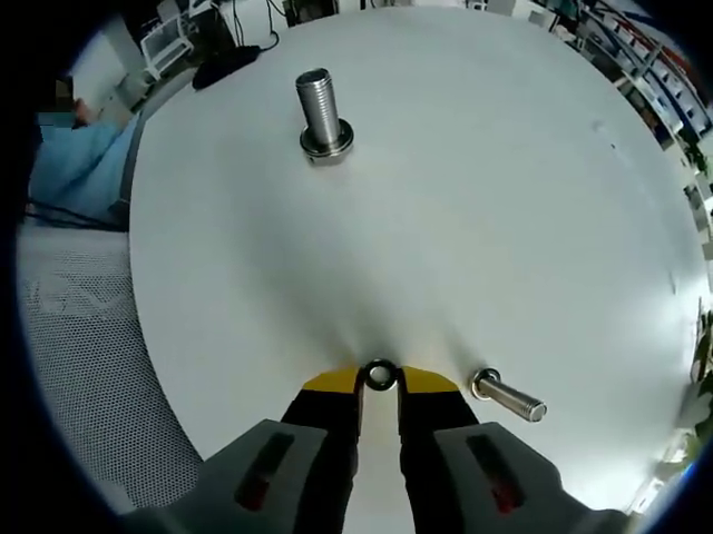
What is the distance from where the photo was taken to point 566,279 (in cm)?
13.6

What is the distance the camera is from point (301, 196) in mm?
152

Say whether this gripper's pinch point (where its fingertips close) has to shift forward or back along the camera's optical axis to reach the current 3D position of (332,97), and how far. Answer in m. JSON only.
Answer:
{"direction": "back", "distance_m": 0.021}

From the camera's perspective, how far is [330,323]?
13.4 centimetres

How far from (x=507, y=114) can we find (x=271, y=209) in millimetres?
237

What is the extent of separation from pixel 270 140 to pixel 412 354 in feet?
0.642

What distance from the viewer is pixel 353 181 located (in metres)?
0.154

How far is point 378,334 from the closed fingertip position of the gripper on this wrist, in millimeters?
18

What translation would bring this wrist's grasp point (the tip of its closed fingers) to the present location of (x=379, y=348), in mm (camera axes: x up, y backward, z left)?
(7, -3, 8)

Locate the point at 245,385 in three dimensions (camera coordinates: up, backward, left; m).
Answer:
(-0.081, -0.126, 0.086)

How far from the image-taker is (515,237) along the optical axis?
143 millimetres

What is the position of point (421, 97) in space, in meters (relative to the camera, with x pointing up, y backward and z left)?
(0.156, -0.174, -0.045)

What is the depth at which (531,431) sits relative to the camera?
0.112m

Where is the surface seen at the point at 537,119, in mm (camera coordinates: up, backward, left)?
(160, -173, -180)

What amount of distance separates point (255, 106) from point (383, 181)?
16.9cm

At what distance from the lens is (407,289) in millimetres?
138

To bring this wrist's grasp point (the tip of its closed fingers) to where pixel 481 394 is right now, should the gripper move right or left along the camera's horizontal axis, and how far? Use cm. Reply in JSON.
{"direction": "right", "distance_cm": 5.1}

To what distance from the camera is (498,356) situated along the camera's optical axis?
12.7 centimetres

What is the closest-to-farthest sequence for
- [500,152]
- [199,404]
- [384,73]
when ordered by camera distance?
[199,404] → [500,152] → [384,73]

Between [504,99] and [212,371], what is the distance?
0.368 metres

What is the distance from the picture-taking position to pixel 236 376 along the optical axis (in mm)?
127

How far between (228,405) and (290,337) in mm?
77

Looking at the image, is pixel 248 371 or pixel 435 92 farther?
pixel 435 92

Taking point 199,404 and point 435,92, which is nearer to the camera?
point 199,404

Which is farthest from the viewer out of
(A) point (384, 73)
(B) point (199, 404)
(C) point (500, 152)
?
(A) point (384, 73)

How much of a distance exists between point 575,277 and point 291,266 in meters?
0.213

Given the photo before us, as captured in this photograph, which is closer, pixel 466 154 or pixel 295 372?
pixel 295 372
